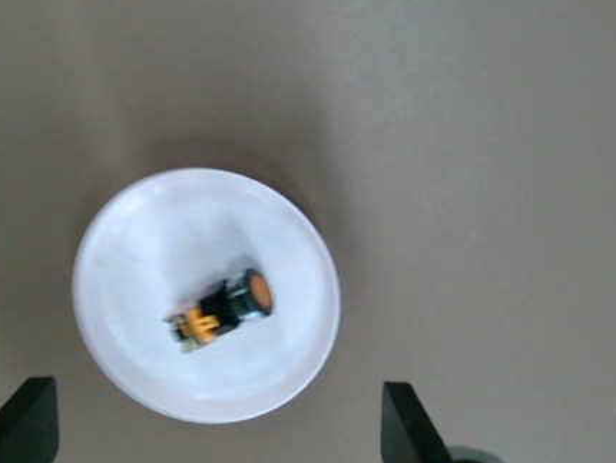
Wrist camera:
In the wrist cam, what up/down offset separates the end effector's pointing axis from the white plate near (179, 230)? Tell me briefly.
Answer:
Approximately 7 mm up.
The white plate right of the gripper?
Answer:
No
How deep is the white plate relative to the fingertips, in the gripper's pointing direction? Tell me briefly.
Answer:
232 mm or so.
